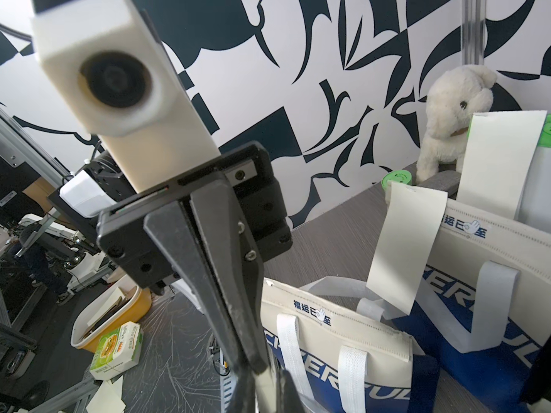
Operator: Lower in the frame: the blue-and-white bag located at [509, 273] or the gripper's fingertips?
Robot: In the frame, the gripper's fingertips appear lower than the blue-and-white bag located at [509, 273].
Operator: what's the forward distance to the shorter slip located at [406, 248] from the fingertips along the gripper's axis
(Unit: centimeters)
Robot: Roughly 21.0 centimeters.
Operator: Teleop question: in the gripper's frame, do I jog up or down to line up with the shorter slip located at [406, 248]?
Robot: To aim directly at the shorter slip located at [406, 248], the end effector must shift, in its own frame, down.
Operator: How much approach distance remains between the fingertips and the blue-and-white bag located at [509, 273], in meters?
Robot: 0.131 meters more.
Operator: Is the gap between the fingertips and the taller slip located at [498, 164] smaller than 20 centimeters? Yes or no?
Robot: No
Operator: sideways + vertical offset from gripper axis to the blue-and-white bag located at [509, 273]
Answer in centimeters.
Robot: Move 21.0 centimeters to the right and 4.5 centimeters down.
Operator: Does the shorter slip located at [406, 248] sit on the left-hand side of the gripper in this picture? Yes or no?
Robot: No
